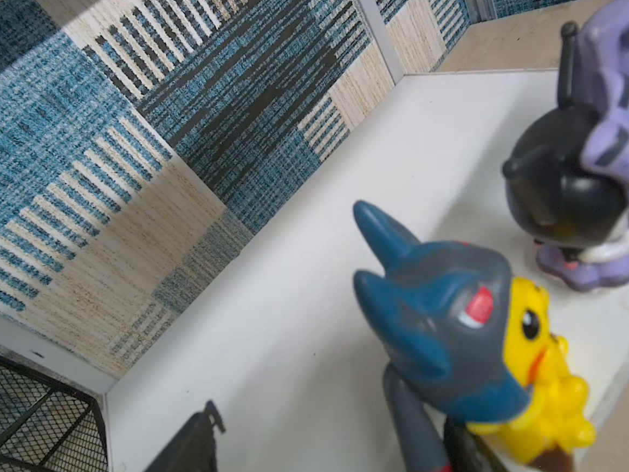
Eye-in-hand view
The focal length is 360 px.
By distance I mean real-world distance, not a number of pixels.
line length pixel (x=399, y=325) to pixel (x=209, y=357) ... 152 millimeters.
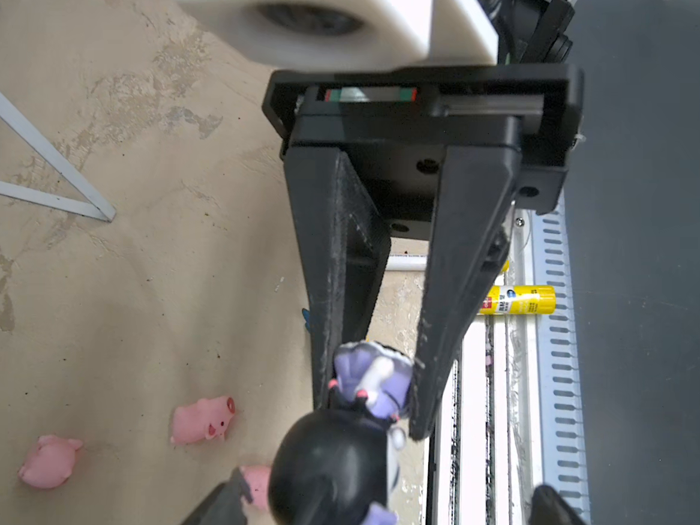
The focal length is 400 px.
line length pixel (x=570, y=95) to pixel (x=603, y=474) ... 336 millimeters.
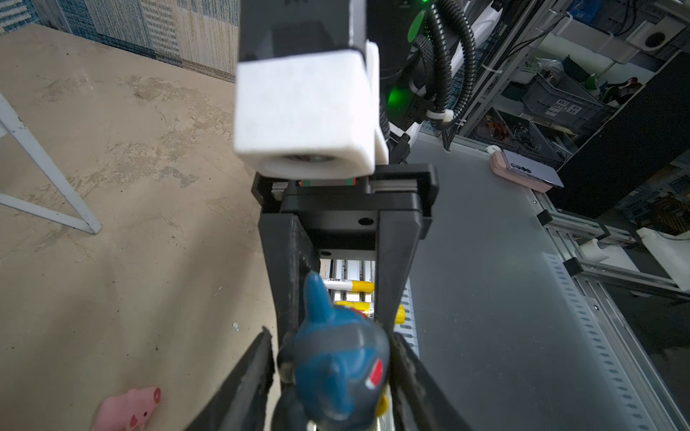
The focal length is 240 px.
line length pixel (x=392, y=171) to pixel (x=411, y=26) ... 76 millimeters.
